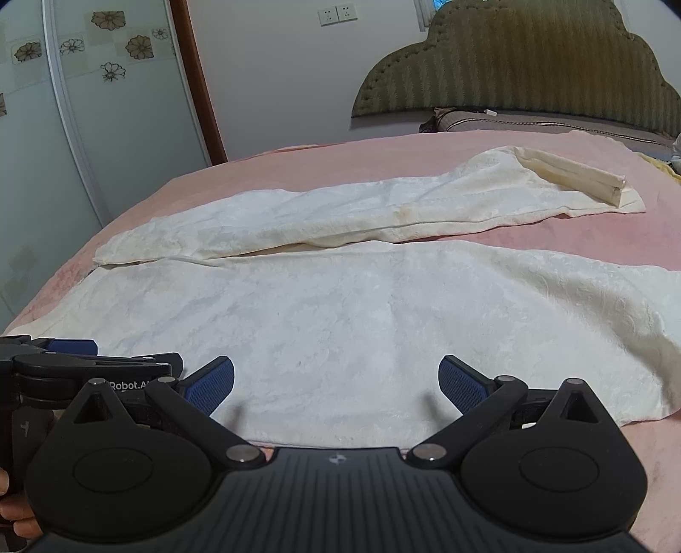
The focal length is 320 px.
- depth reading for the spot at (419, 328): 8 in
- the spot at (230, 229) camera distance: 13 in
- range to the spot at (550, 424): 2 in
